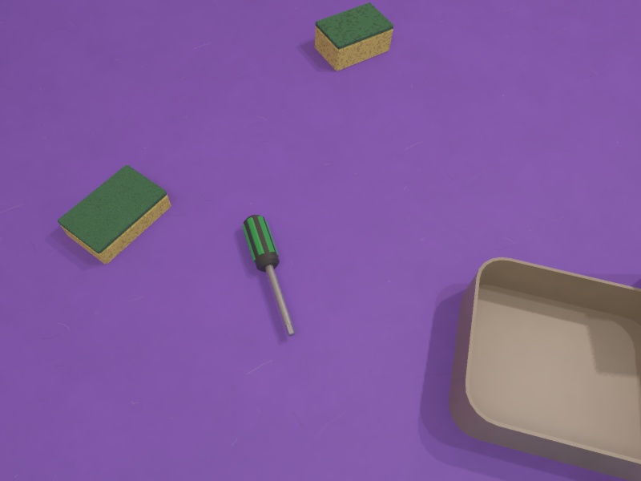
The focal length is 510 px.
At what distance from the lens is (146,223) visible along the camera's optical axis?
0.528 m

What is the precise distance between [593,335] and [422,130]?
29.5 centimetres

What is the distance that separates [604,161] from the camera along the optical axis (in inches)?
24.01

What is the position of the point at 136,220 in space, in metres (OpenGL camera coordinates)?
(-0.183, 0.020, -0.512)

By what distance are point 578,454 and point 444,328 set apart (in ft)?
0.485

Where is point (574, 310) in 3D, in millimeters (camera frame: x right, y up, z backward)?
(249, -69, -502)

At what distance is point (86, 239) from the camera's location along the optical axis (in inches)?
19.47

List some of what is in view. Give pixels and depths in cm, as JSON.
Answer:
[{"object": "screwdriver", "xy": [267, 261], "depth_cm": 49.6}, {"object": "sponge", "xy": [352, 36], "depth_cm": 64.9}]

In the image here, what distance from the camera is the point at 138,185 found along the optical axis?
0.530 meters

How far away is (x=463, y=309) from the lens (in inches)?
19.01

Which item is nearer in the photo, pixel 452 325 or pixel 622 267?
pixel 452 325

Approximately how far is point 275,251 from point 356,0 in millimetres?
452

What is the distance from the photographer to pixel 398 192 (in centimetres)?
57.3

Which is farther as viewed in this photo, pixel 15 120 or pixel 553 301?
pixel 15 120

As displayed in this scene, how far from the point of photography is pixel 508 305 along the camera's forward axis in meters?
0.503

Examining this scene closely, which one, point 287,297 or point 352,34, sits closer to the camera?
point 287,297

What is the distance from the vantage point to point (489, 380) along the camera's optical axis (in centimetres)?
46.3

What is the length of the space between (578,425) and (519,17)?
57.8 cm
